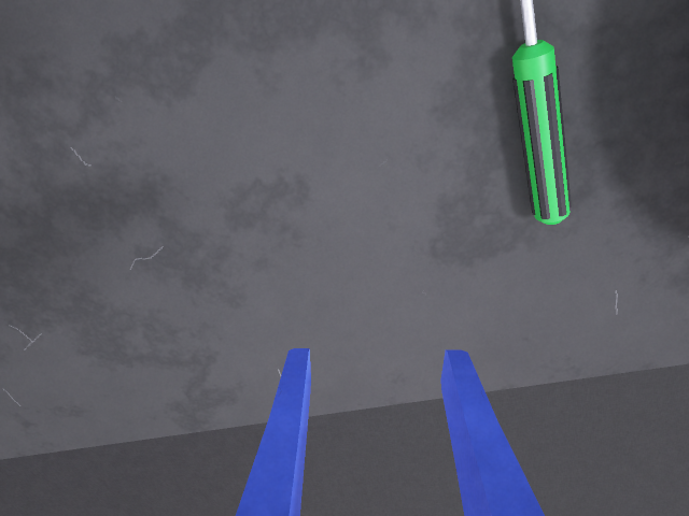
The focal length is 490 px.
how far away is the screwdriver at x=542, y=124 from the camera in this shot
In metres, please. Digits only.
0.175
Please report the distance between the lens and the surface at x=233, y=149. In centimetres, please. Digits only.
19.6
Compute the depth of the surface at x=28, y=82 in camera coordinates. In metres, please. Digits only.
0.182
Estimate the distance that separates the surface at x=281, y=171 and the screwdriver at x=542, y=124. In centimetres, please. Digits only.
10.0
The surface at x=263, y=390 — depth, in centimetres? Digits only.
27.1
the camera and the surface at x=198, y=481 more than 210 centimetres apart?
no
